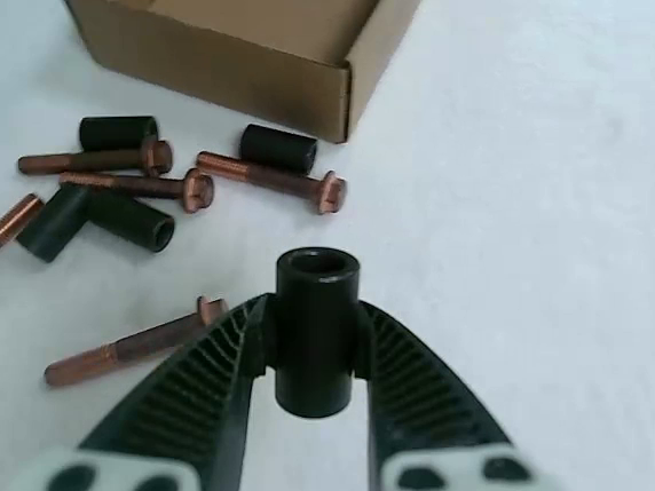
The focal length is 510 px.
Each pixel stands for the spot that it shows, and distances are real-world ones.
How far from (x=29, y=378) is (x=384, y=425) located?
18.0cm

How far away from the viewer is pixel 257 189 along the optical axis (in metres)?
0.248

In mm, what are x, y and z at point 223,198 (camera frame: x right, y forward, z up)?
(-49, 246, 22)

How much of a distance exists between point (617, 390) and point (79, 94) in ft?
0.957

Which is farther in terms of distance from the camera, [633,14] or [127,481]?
[633,14]

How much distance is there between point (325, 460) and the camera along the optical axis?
19.4 cm

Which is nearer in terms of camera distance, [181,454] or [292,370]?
[181,454]

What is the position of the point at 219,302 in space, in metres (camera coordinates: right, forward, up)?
(-0.044, 0.213, -0.024)

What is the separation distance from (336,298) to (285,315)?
1.4 centimetres

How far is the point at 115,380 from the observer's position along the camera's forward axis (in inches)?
8.30

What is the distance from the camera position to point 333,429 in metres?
0.199

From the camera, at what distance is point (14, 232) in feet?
0.783

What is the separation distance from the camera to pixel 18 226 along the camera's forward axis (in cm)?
24.0

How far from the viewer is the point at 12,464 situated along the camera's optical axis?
0.650 ft

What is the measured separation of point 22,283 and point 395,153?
181 millimetres

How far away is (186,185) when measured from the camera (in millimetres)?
230

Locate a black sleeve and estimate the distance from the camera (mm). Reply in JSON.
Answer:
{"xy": [317, 277], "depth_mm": 128}

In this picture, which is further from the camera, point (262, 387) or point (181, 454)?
point (262, 387)
